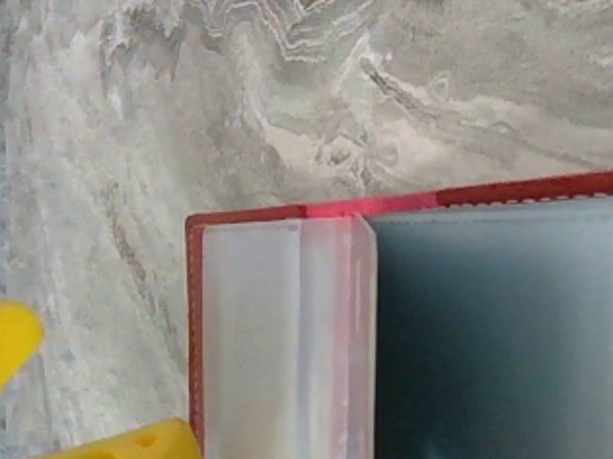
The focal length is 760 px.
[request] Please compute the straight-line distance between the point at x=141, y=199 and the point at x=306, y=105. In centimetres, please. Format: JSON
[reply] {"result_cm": 12.2}
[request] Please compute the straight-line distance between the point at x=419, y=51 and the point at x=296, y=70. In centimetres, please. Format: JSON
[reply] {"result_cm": 4.4}
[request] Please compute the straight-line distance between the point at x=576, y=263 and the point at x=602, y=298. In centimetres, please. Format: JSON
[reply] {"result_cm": 0.5}
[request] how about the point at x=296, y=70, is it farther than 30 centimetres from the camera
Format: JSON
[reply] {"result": false}
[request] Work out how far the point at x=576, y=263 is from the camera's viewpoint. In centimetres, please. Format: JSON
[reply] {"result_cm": 8.5}
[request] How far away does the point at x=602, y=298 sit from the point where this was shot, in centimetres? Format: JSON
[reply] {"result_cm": 8.2}
